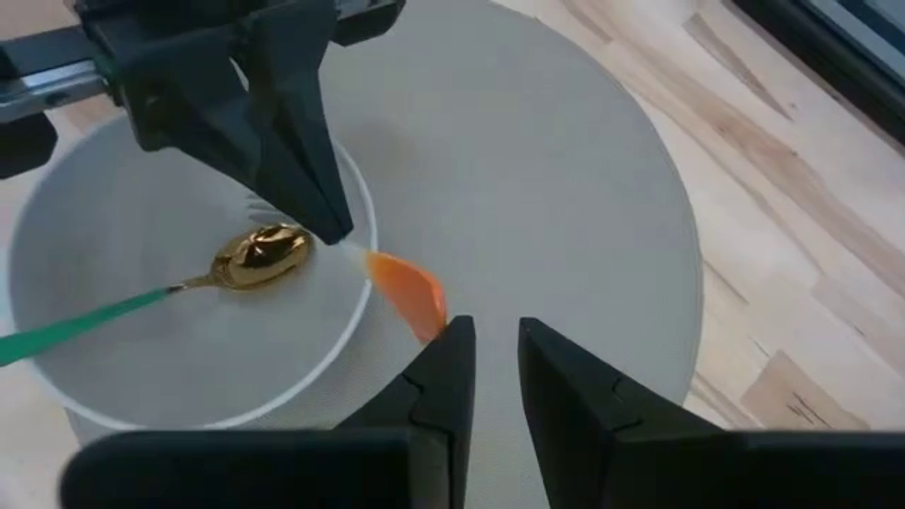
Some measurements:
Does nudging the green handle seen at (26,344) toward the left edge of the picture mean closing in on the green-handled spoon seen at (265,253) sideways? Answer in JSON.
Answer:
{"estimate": "no"}
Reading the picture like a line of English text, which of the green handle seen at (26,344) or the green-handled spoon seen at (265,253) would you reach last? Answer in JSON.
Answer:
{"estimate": "the green-handled spoon"}
